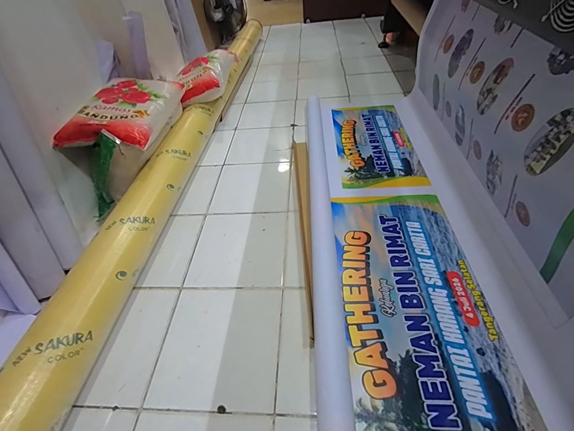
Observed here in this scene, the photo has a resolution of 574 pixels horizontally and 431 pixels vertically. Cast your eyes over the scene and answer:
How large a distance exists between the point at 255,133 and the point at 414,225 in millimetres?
891

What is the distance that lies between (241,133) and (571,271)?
1.308m

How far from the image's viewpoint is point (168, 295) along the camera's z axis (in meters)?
0.843

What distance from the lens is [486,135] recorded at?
0.823 meters

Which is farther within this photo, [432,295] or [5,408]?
[432,295]

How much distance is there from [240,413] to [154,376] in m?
0.233

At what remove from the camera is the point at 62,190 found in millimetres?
941

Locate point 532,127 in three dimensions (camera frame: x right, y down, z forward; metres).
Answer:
(0.553, -0.198, 0.643)

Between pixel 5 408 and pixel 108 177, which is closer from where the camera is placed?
pixel 5 408

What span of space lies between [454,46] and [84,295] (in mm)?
1386

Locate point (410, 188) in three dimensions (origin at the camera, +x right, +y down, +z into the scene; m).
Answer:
(0.455, -0.100, 1.054)

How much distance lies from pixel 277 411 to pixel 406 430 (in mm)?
263

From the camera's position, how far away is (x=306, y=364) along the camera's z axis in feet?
2.210

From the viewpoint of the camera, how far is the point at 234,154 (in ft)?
4.368

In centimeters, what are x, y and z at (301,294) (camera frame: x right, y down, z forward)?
(4.0, 22.0, 79.4)

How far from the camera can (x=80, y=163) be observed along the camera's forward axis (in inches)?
40.23

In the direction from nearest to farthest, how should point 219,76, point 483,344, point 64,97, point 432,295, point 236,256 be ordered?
point 483,344 → point 432,295 → point 236,256 → point 64,97 → point 219,76

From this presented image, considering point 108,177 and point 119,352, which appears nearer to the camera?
point 119,352

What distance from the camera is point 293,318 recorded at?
74.9 cm

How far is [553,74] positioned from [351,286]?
66.1cm

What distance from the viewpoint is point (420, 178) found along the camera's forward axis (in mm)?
1092

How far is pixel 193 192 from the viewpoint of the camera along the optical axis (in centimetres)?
115.4

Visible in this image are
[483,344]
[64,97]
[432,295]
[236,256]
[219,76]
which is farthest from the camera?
[219,76]
